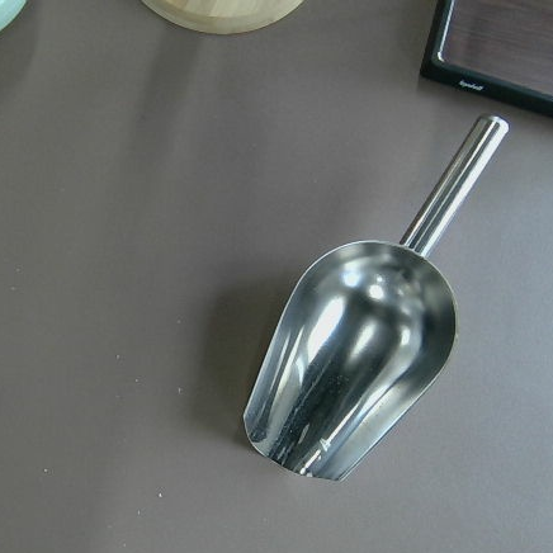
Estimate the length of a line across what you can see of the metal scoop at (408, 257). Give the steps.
Real size ≈ 23.7 cm
Endpoints: (288, 469), (489, 116)
Size in the image = √((489 − 288)² + (469 − 116)²) = 406 px
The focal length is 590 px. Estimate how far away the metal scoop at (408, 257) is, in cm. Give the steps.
Depth = focal length × real size ÷ size in the image = 590 × 23.7 ÷ 406 = 34.4 cm
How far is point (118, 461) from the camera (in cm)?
35.6
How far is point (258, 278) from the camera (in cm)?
37.7
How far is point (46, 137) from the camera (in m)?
0.381
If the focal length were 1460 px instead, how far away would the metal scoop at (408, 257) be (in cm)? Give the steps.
Depth = focal length × real size ÷ size in the image = 1460 × 23.7 ÷ 406 = 85.2 cm
